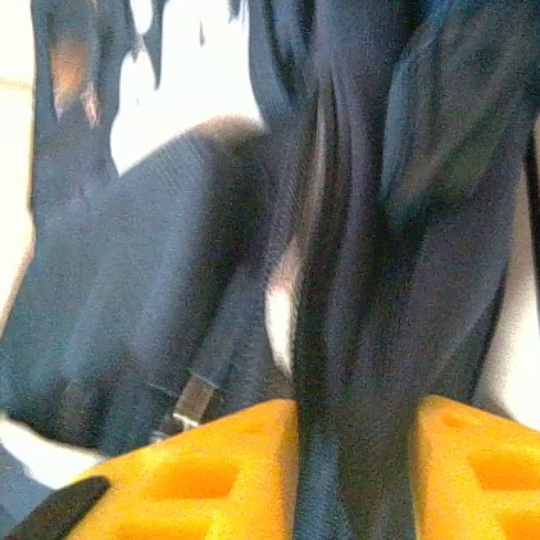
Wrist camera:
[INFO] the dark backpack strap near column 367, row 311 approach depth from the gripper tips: 0.013 m.
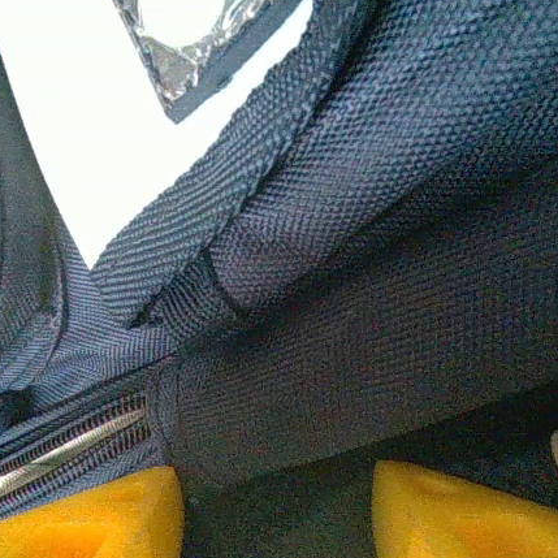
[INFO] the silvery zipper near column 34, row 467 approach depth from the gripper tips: 0.012 m.
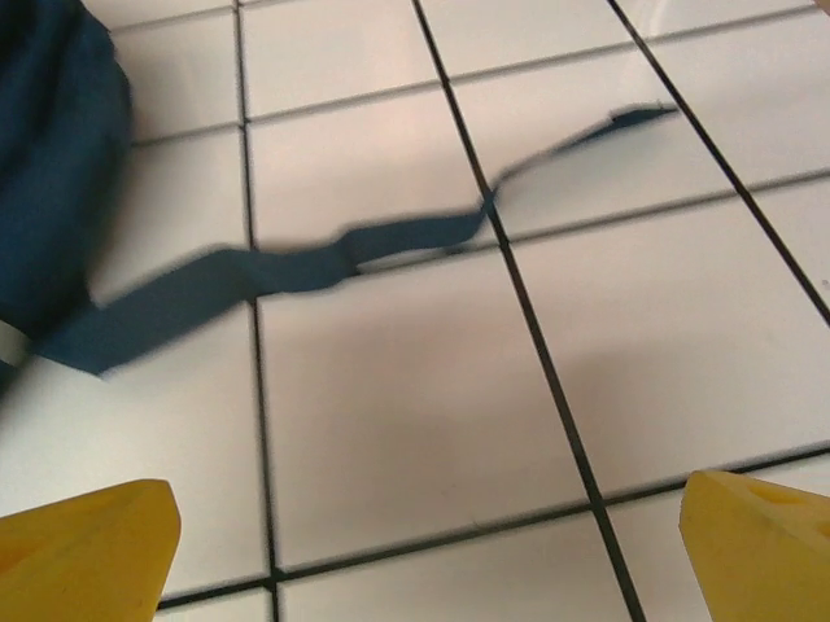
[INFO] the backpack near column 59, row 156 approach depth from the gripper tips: 0.123 m.
